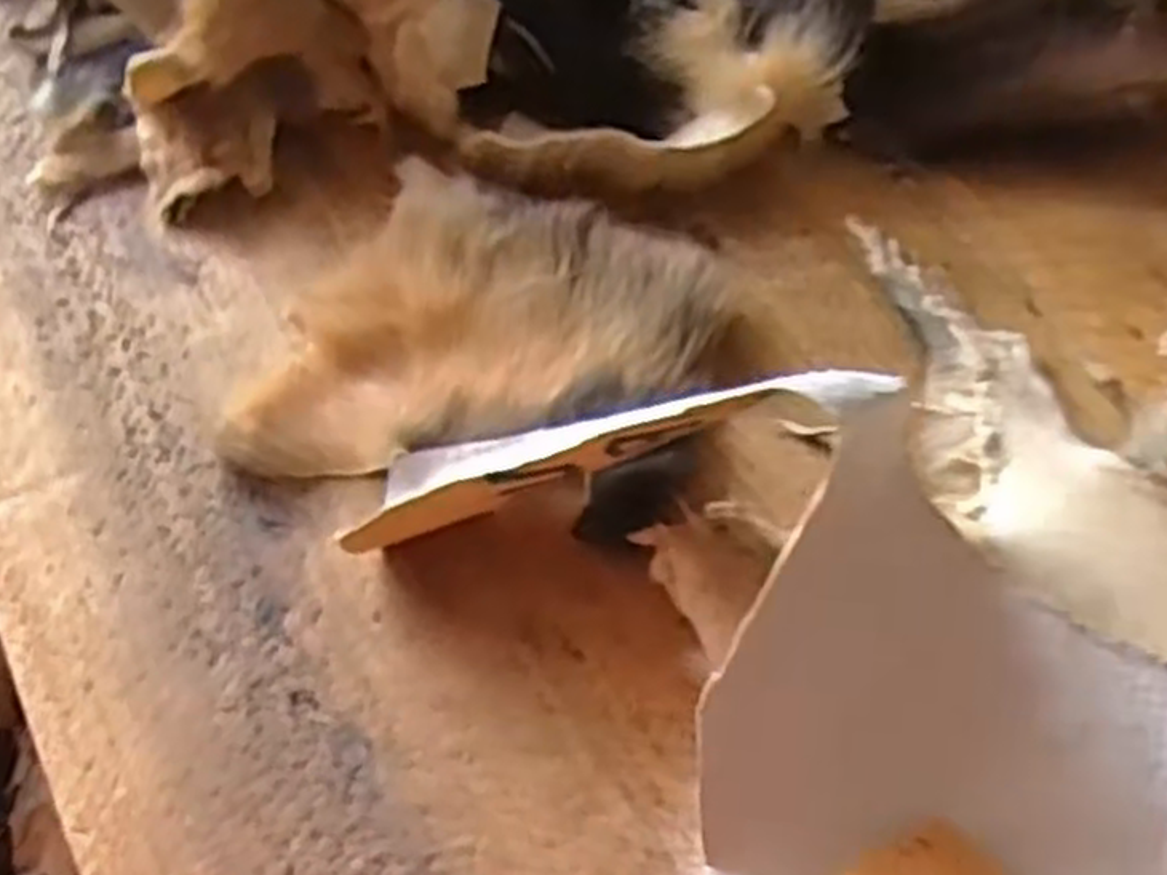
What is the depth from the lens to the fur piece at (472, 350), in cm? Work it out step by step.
Opposite edges: (246, 385), (682, 490)
Actual size across the view ≈ 16.6 cm
Size in the image = √((682 - 246)² + (490 - 385)²) = 448 px
Focal length ≈ 1200 px
Distance from the camera = focal length × actual size / size in the image = 1200 × 16.6 / 448 = 44.5 cm
